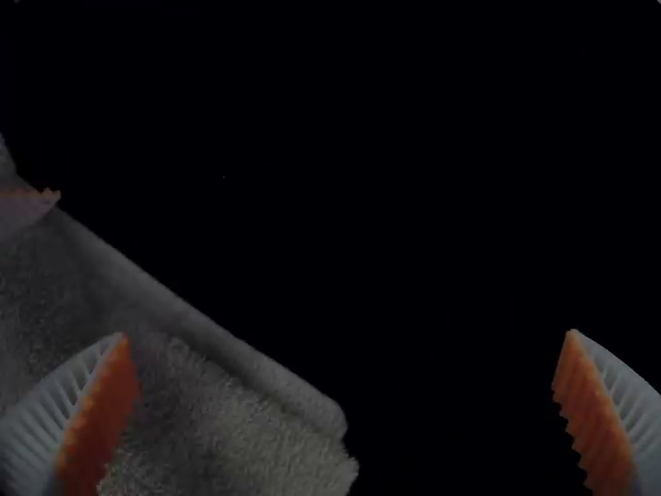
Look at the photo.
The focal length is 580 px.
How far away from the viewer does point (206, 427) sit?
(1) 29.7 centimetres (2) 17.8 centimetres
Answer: (2) 17.8 centimetres
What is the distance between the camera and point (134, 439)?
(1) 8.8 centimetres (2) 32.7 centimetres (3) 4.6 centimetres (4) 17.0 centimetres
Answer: (4) 17.0 centimetres
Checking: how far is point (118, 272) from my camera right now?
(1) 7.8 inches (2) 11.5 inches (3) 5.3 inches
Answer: (1) 7.8 inches
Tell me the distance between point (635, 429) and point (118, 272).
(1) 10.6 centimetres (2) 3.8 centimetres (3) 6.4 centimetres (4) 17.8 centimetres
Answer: (4) 17.8 centimetres
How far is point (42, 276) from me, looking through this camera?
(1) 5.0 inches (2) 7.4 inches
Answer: (2) 7.4 inches
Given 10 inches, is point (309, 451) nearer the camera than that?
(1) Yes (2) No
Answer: (1) Yes
